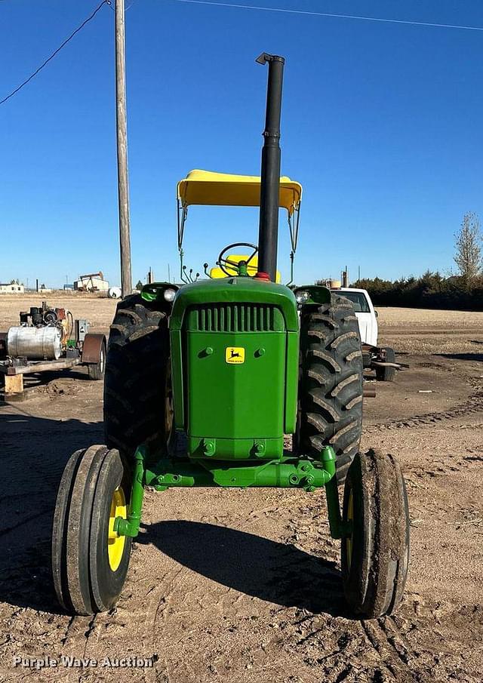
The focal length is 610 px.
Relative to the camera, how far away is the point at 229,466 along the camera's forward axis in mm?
3326

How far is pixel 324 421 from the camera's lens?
412 cm

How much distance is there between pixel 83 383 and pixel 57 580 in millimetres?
8045

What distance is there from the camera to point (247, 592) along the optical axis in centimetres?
339

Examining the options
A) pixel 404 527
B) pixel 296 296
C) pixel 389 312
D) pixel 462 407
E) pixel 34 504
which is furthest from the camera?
pixel 389 312

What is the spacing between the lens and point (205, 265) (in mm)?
5148

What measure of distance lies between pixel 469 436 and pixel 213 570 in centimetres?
436

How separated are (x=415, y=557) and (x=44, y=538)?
242cm

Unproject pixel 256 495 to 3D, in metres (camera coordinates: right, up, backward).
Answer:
(0.13, -1.26, -4.96)

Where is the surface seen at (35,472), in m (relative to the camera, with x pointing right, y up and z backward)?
(-1.87, -1.19, -5.49)

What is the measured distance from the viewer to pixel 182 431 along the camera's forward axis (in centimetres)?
339

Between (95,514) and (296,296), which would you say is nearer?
(95,514)

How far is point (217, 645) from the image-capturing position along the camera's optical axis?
286 cm

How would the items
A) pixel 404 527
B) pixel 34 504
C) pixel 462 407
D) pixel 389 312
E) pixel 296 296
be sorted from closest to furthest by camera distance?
pixel 404 527 < pixel 296 296 < pixel 34 504 < pixel 462 407 < pixel 389 312

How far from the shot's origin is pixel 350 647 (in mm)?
2824

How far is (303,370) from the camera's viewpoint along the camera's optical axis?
412cm

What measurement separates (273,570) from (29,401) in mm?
6475

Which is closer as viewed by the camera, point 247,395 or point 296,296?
point 247,395

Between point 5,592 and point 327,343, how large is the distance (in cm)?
248

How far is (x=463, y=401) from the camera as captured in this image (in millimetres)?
9367

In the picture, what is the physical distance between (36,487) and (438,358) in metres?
11.7

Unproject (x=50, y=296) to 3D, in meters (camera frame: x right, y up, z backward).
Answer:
(-15.56, 3.62, -49.44)
